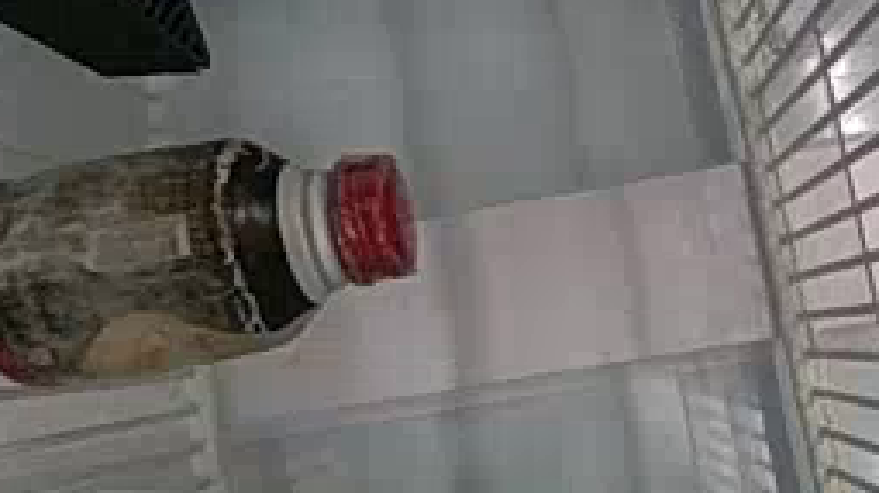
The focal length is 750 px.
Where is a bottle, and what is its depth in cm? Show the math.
Position in the image: (153, 260)
Opposite edges: (161, 148), (203, 361)
Size in pixels = sqrt((203 - 161)^2 + (361 - 148)^2) = 217 px
Real size: about 6.3 cm
Depth = focal length * real size / size in pixels = 750 * 6.3 / 217 = 21.8 cm
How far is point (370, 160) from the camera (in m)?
0.22
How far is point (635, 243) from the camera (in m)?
0.35
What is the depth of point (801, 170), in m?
0.31
